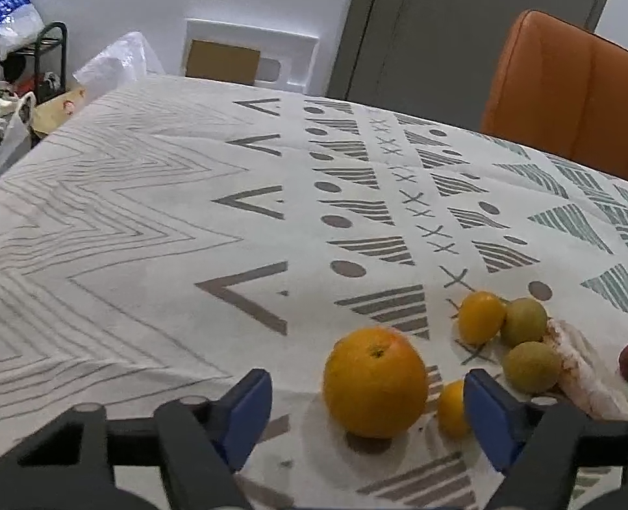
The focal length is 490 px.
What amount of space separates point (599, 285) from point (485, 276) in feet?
0.335

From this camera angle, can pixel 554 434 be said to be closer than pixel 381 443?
Yes

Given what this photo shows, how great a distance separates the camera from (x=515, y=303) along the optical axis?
23.5 cm

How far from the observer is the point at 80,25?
1467 mm

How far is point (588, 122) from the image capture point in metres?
0.741

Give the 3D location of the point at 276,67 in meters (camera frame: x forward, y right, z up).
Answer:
(1.570, -0.140, 0.641)

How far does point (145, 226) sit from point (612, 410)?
258mm

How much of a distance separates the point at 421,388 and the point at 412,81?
5.286 ft

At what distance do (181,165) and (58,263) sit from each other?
0.405ft

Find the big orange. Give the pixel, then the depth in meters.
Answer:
(375, 381), 0.167 meters

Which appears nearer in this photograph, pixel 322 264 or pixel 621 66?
pixel 322 264

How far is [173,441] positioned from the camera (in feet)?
0.269

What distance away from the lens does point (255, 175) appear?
320 mm

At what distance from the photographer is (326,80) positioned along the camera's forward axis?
63.41 inches

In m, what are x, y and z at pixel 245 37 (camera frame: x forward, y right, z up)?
(1.503, -0.246, 0.726)

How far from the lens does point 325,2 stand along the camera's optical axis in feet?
4.785

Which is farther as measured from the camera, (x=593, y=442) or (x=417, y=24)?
(x=417, y=24)

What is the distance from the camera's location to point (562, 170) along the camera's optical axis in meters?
0.467
